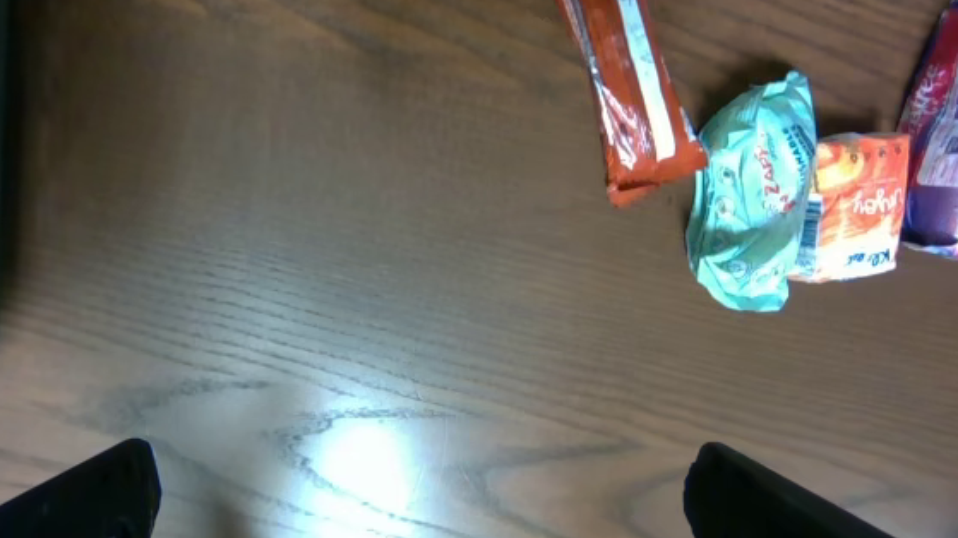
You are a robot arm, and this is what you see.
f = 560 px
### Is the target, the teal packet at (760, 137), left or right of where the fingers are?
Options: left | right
right

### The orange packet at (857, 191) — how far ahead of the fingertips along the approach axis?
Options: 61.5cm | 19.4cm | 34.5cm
19.4cm

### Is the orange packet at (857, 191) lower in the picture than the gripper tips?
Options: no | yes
no

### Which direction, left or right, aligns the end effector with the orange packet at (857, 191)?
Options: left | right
right

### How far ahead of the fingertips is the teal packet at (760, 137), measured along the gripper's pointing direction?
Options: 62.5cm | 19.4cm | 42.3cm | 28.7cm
19.4cm

